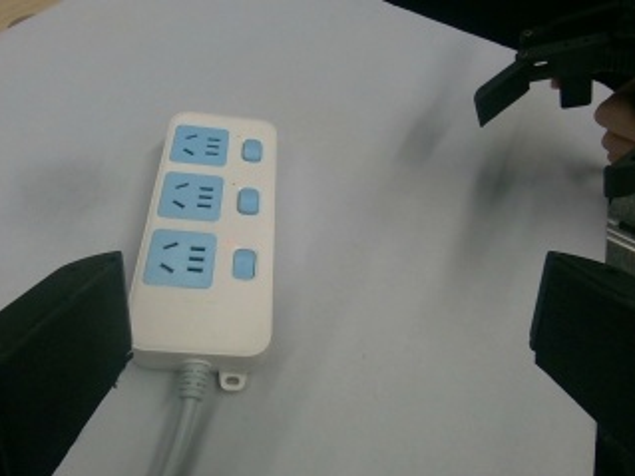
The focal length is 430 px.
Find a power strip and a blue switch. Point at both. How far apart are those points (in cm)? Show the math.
Power strip: pixel (202, 293), depth: about 21.4 cm
Blue switch: pixel (245, 253), depth: about 23.0 cm
Offset across the image: about 2.8 cm
Depth offset = 23.0 - 21.4 = 1.6 cm
Total distance = sqrt(offset across the image^2 + depth offset^2) = sqrt(2.8^2 + 1.6^2) = 3.2 cm
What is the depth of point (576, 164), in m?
0.358
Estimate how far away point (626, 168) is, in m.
0.196
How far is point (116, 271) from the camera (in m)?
0.081
